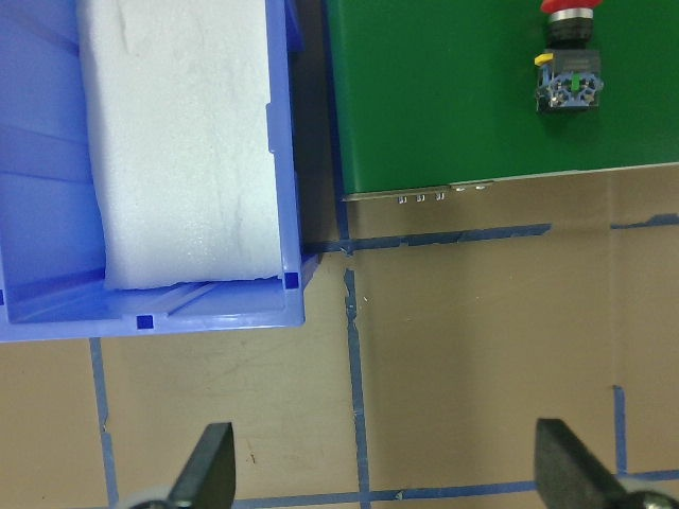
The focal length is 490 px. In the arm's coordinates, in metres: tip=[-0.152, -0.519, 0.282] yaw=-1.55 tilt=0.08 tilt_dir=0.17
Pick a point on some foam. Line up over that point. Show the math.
Foam: at (175, 69)
Spot straight below the gripper: (362, 307)
Offset right in the image ≈ -0.151 m
Offset up in the image ≈ 0.204 m
Image right, in the arm's axes = (cos(yaw), sin(yaw)) = (cos(-1.55), sin(-1.55)) = (0.021, -1.000)
Image up, in the arm's axes = (-sin(yaw), cos(yaw)) = (1.000, 0.021)
Move = offset right * image right + offset up * image up = -0.151 * (0.021, -1.000) + 0.204 * (1.000, 0.021) = (0.201, 0.155) m
Target = tip + move = (-0.152, -0.519) + (0.201, 0.155) = (0.049, -0.364) m
Length of the move = sqrt(0.201^2 + 0.155^2) = 0.254 m
Lined up before the move (within 0.02 m)? 0.254 >= 0.02, so no
